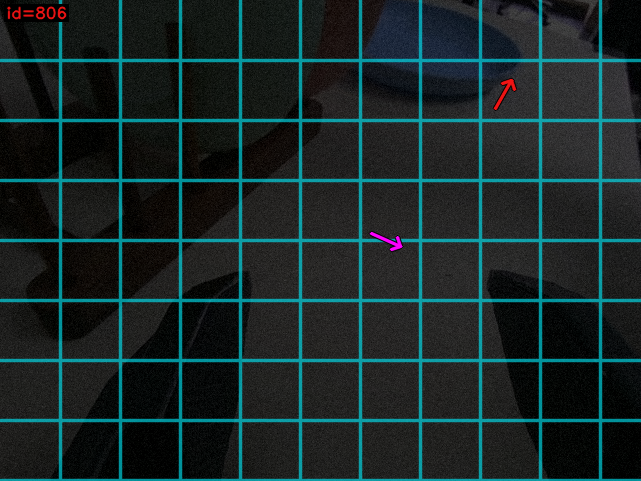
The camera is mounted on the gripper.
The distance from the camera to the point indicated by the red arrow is 418mm.
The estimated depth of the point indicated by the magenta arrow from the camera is 227mm.
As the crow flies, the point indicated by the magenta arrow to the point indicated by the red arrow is 287mm.
